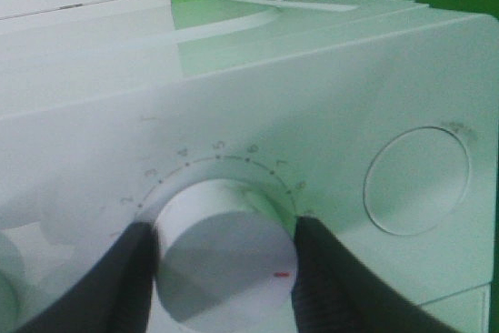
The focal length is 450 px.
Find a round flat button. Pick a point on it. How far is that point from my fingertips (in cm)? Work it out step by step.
Where the fingertips would meet: pixel (216, 256), depth: about 12.0 cm
Round flat button: pixel (415, 181), depth: about 13.1 cm
Ahead = object depth - fingertip depth = 13.1 - 12.0 = 1.1 cm
Right of the fingertips: about 5.7 cm
Down from the fingertips: about -1.9 cm
Distance = sqrt(ahead^2 + right^2 + down^2) = sqrt(1.1^2 + 5.7^2 + (-1.9)^2) = 6.1 cm
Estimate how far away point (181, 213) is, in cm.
10.6
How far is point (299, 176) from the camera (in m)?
0.12
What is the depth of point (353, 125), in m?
0.12
